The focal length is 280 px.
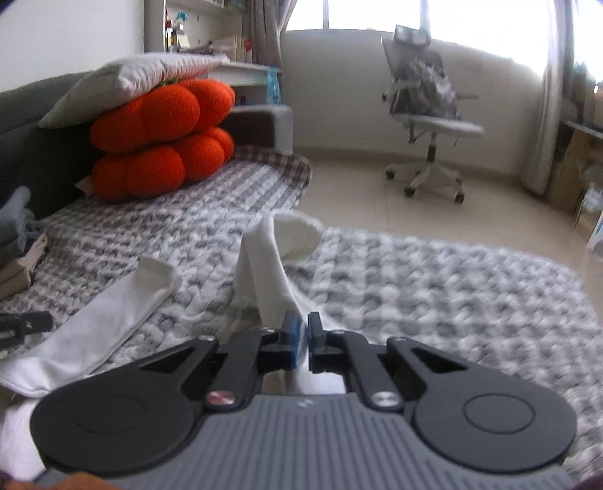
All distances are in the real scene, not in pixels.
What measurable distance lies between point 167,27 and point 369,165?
165.3cm

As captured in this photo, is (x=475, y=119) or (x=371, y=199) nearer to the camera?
(x=371, y=199)

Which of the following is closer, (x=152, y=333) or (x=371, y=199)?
(x=152, y=333)

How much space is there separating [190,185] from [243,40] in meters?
1.728

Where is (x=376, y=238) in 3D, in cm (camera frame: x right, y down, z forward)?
(9.1, -1.5, 33.9)

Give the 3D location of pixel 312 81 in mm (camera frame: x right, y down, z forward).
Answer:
(79, -1312, 1897)

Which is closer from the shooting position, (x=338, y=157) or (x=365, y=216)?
(x=365, y=216)

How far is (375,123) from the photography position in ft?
6.510

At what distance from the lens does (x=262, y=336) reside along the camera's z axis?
0.095 metres

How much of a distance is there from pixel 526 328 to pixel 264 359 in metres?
0.252

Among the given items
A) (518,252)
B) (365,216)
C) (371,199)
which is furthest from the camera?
(371,199)

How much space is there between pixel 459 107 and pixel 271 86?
142.7 cm

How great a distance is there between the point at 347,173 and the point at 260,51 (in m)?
1.152

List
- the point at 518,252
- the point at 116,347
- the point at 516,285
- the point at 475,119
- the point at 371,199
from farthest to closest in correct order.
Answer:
the point at 475,119 > the point at 371,199 > the point at 518,252 > the point at 516,285 > the point at 116,347

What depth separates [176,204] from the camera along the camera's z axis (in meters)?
0.483

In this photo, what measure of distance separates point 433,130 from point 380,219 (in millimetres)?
603

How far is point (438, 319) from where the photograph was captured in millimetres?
225

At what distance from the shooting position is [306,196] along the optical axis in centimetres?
153.2

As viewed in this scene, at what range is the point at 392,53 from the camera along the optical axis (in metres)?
1.368

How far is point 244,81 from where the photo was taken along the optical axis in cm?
137.0

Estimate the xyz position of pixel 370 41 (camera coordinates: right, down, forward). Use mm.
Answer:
(511, -1580, 1648)

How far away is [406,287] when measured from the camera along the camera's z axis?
0.863 ft

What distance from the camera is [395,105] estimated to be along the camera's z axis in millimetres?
1474
